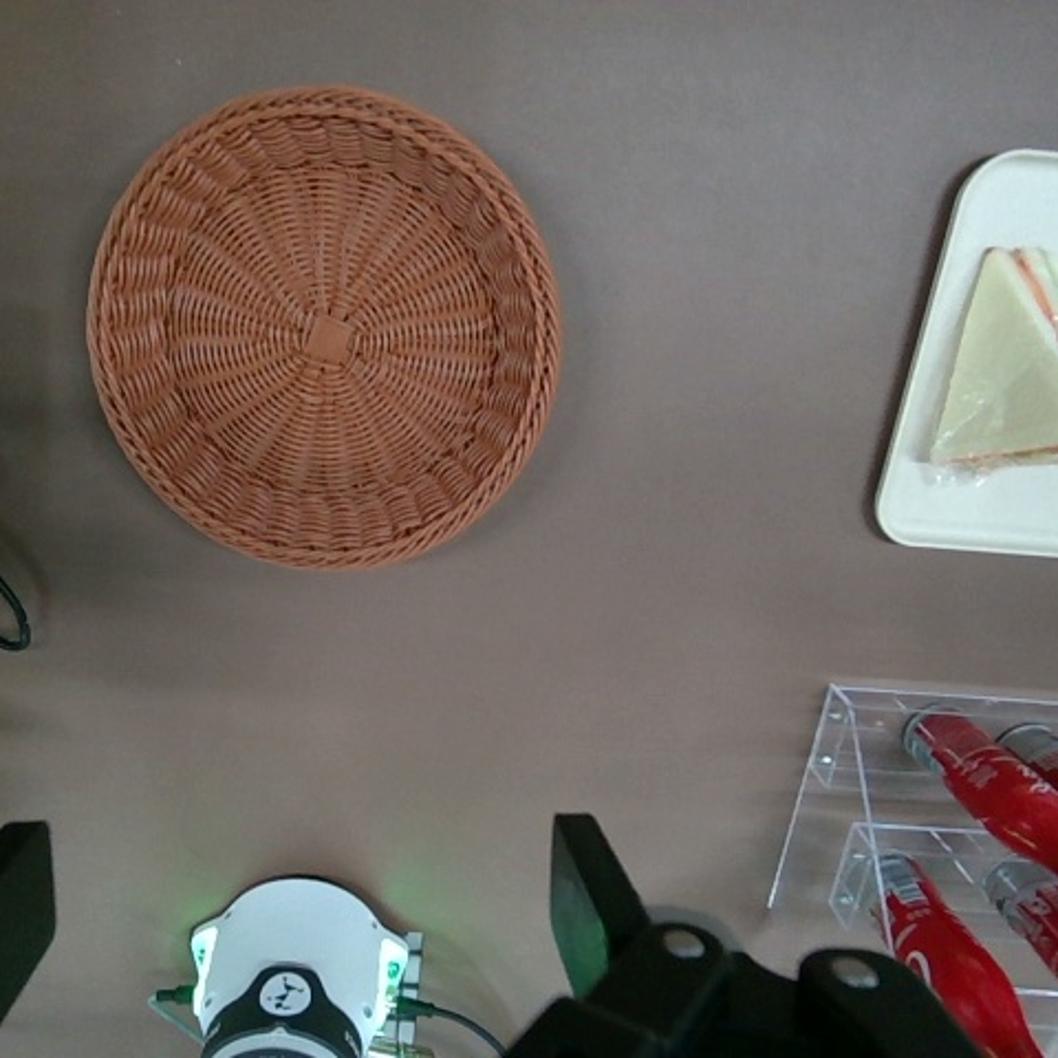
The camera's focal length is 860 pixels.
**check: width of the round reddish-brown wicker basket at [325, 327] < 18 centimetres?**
no

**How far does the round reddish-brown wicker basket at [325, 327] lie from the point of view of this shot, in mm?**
That's 565 millimetres.

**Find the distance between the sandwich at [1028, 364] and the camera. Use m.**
Depth: 0.563 metres.

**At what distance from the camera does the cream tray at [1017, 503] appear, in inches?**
It's roughly 24.4 inches from the lens.

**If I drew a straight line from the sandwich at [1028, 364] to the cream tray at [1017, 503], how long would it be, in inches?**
About 4.4 inches apart.

